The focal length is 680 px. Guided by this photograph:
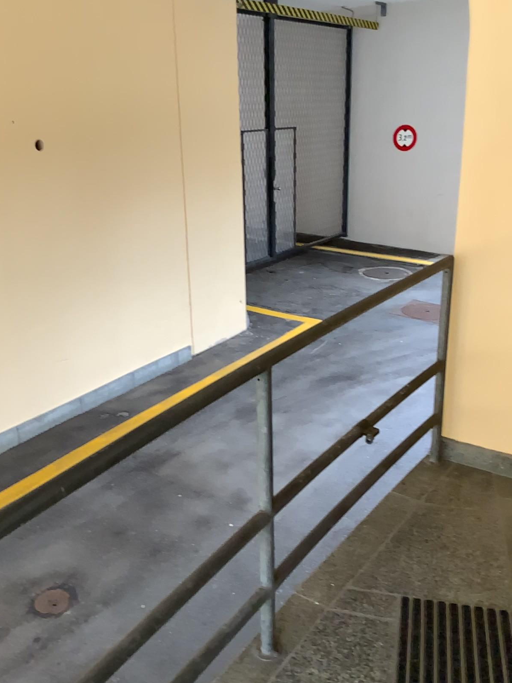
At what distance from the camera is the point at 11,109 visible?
187 inches

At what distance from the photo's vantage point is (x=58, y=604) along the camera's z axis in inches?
140

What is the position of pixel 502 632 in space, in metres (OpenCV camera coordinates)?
(0.75, 0.88, 2.08)

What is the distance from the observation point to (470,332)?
2.86 meters

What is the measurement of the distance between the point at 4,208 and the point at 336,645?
3.94 metres

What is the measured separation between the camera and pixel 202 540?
402 centimetres

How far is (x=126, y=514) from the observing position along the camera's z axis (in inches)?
165

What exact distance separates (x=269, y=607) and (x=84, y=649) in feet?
5.12

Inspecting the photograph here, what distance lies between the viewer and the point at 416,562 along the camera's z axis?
239 centimetres

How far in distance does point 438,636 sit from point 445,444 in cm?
118

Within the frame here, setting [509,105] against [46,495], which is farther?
[509,105]

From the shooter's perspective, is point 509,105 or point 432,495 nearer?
point 509,105

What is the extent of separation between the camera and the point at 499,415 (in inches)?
115

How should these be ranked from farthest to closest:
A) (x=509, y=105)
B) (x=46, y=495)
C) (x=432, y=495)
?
(x=432, y=495), (x=509, y=105), (x=46, y=495)

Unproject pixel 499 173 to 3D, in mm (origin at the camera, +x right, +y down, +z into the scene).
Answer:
(946, -654, 2597)

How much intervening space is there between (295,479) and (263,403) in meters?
0.31

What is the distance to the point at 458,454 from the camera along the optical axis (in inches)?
122

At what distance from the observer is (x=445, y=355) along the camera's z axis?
295cm

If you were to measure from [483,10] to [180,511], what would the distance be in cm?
319

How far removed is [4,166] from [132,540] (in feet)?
9.02

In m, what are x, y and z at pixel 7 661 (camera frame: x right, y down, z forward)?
(-1.14, 1.47, 3.18)

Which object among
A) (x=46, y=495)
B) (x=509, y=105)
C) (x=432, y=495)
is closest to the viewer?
(x=46, y=495)
